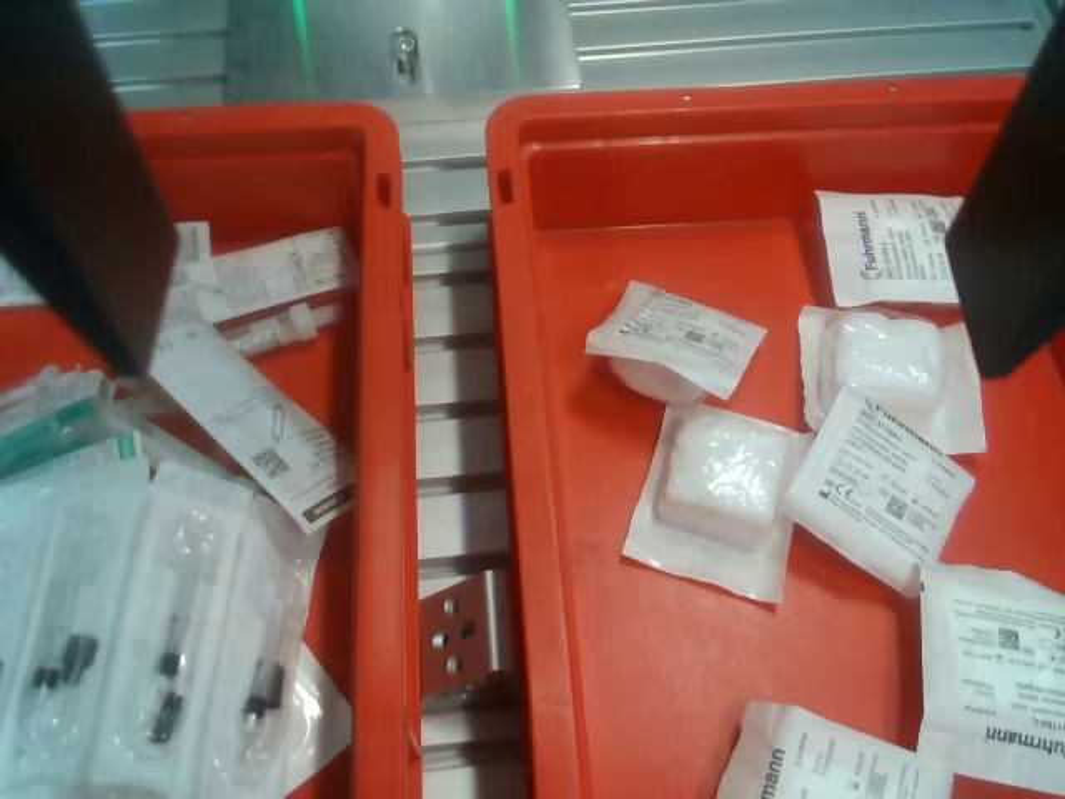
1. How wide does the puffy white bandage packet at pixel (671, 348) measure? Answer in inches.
Approximately 2.7 inches.
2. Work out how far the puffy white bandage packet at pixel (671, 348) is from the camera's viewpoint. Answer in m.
It's 0.457 metres away.
